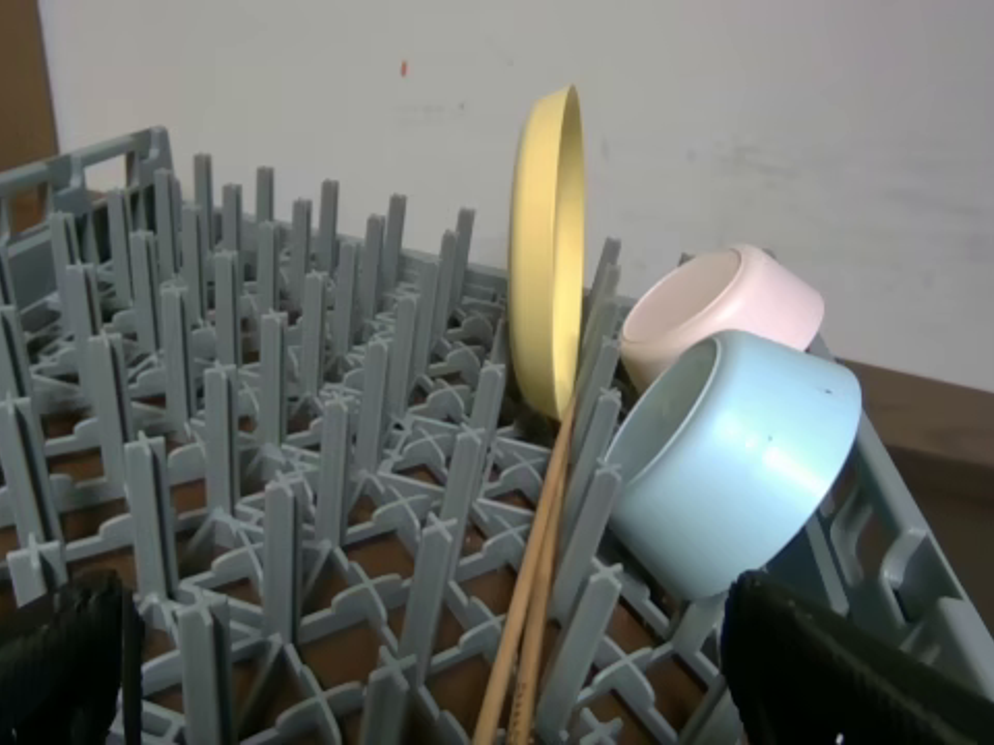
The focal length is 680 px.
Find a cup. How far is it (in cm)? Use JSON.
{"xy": [729, 448], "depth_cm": 23.8}
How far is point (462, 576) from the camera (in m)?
0.306
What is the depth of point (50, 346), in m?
0.409
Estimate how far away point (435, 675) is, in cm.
26.3
